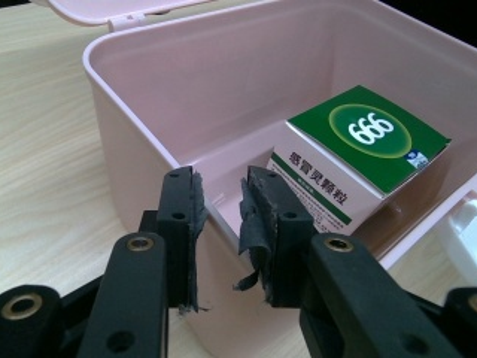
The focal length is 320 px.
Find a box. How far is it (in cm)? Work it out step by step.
Position in the image: (355, 145)
Endpoints: (315, 108), (392, 195)
Span in pixels = sqrt((392 - 315)**2 + (195 - 108)**2) = 116 px
Real span ~ 7.5 cm
Distance = focal length * real span / span in pixels = 320 * 7.5 / 116 = 20.7 cm
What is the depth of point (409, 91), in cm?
23.3
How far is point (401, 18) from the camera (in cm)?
21.9
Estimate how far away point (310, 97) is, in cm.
29.8
